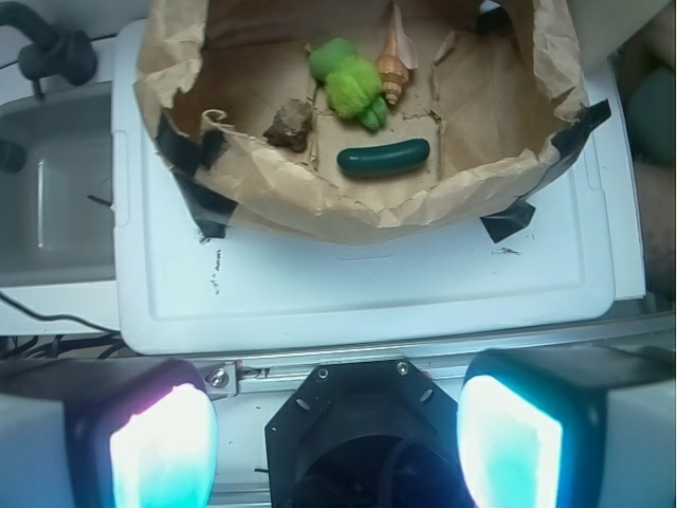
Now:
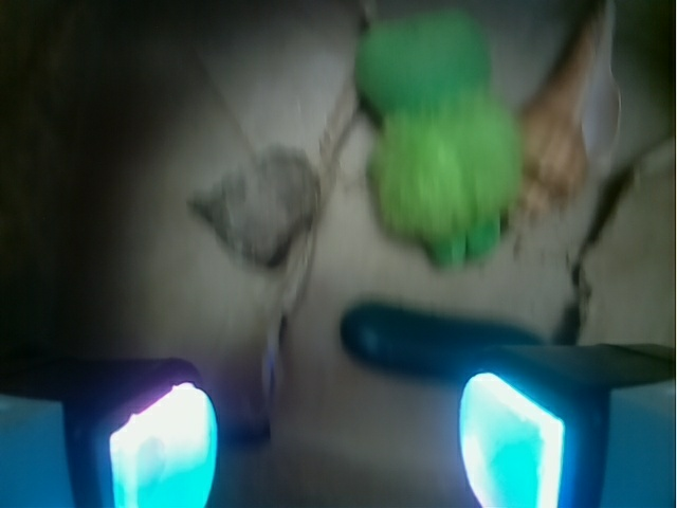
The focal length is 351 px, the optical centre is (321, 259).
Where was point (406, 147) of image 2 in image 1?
[335, 82]
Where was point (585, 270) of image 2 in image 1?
[434, 112]
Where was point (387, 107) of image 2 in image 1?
[325, 75]
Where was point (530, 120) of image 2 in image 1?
[378, 61]
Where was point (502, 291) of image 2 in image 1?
[404, 135]
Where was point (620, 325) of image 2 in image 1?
[467, 131]
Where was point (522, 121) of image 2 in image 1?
[375, 63]
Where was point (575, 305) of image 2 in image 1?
[440, 129]
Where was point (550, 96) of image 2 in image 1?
[383, 52]
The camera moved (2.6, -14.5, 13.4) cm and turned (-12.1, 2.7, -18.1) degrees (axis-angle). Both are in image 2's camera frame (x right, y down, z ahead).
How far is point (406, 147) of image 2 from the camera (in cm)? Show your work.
In image 1: (335, 82)
Lens distortion: small
Corrected for the turn = (335, 82) rotated by (12.1, -2.7, 18.1) degrees = (394, -8)
Parallax in y = -8 - 147 = -155 px
Pixels from centre = -8 - 259 = -267 px
Depth = (focal length · move down - pixels from centre · move ahead) / parallax = (351 · (-14.5) - (-267) · 13.4) / (-155) = (-5089.5 - (-3577.8)) / (-155) = -1511.7 / (-155) = 9.8 cm
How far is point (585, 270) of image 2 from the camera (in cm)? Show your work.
In image 1: (434, 112)
Lens distortion: too large to triangulate
Depth by eye ≈ 12.2 cm
